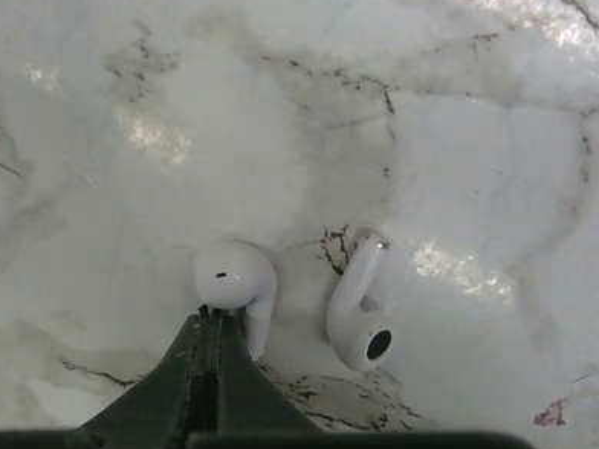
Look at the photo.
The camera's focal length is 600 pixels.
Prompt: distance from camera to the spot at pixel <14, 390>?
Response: about 15.9 cm

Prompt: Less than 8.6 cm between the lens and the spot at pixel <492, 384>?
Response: nope

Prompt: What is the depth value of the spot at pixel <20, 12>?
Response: about 12.6 cm

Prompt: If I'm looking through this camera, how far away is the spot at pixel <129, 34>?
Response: about 12.8 cm

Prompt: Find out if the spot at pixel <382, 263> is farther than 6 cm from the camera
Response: yep

